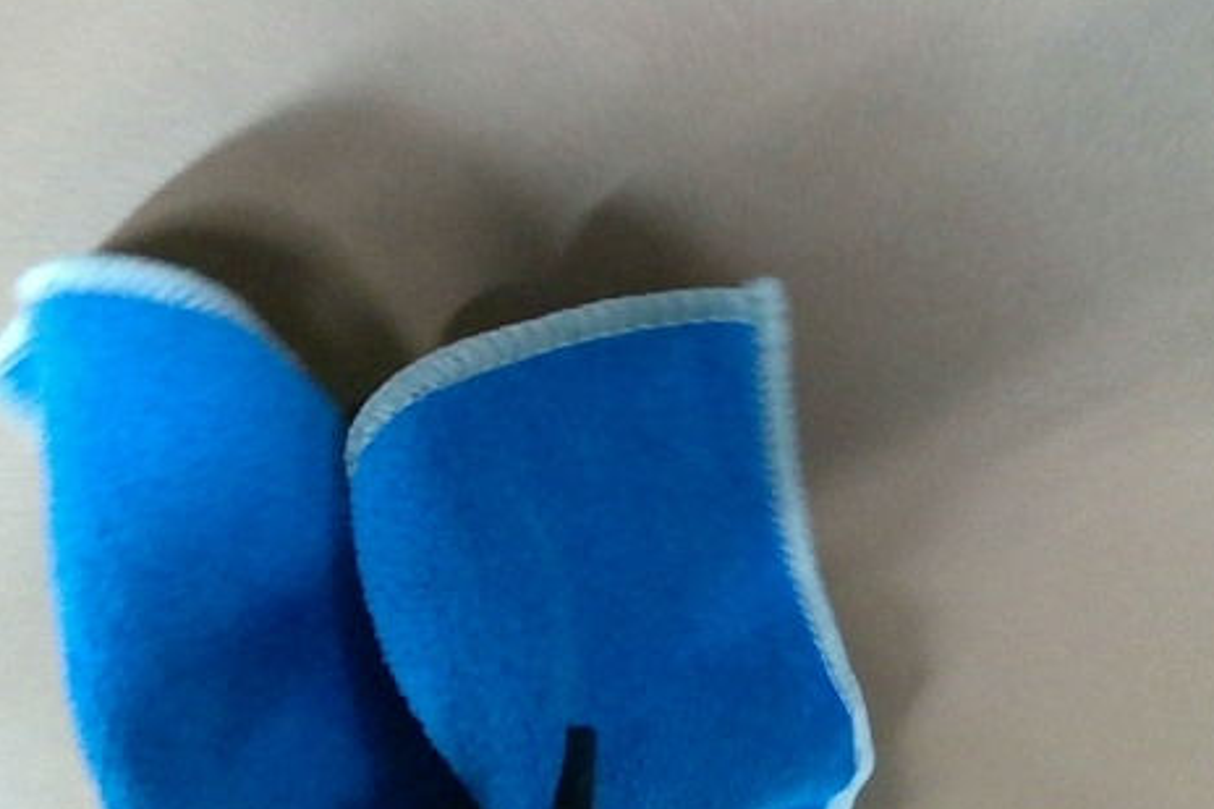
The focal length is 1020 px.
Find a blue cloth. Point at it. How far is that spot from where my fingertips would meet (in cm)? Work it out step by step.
Where the fingertips would meet: at (543, 776), depth ≈ 16.4 cm
Blue cloth: at (579, 545), depth ≈ 16.7 cm
Ahead = object depth - fingertip depth = 16.7 - 16.4 = 0.3 cm
Right of the fingertips ≈ 0.6 cm
Down from the fingertips ≈ -3.7 cm
Straight-line distance = √(ahead² + right² + down²) = √(0.3² + 0.6² + (-3.7)²) = 3.8 cm
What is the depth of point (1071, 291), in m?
0.168
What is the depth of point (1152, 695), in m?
0.205
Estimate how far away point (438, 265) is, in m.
0.184
